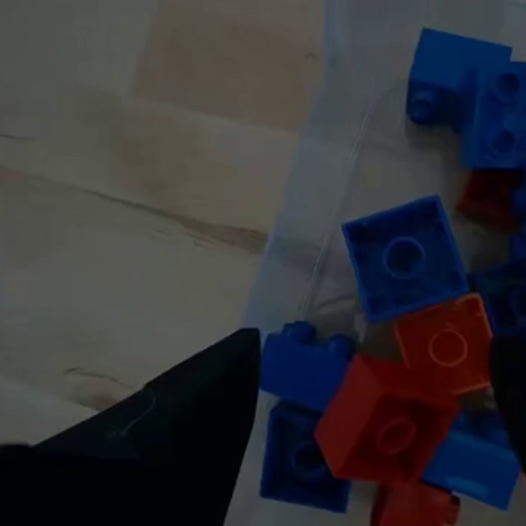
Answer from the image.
Query: If this photo were rotated 90 degrees counterclockwise, would the blue brick @ column 304, row 364 be below or above the red block @ column 385, row 424?
Result: below
Query: Which should a helper touch first if told to work through the objects from right to left in this photo, the red block @ column 385, row 424 or the blue brick @ column 304, row 364?
Result: the red block
